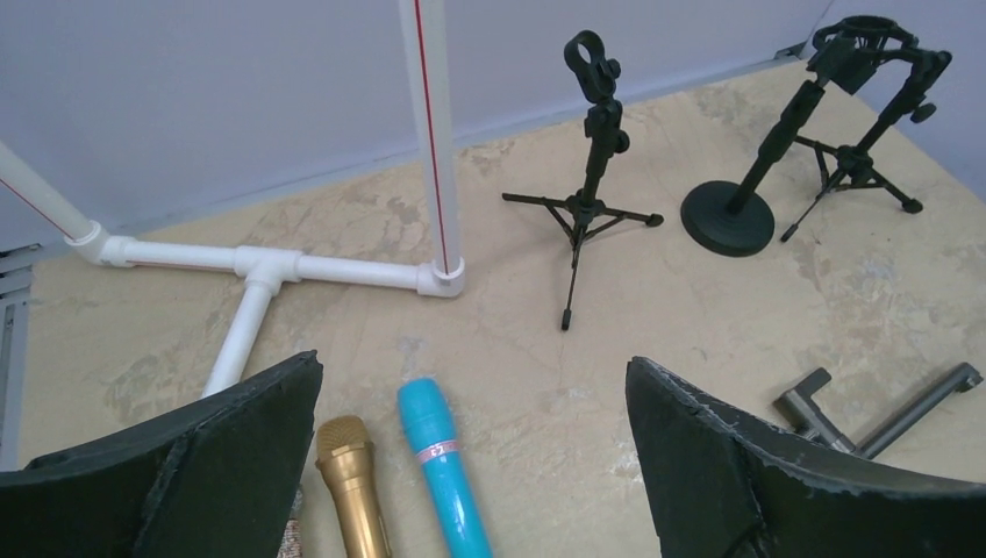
How far in front of the tool tip does the black tripod stand at pixel (597, 72) sit along the gripper's axis, ignoring sideways offset? Use a full sentence.
Counting only the direction the gripper points, the black tripod stand at pixel (597, 72) is ahead of the jaw tips by 32.0 centimetres.
The black tripod stand at pixel (597, 72), left of the hand or right of it? Use a full sentence.
With respect to the fingers, the black tripod stand at pixel (597, 72) is located on the right.
Is the gold microphone at pixel (343, 444) to your left, gripper-wise?
yes
Teleop check — nudging the hand 4 centimetres forward, would it still be short of the gold microphone at pixel (343, 444)?
yes
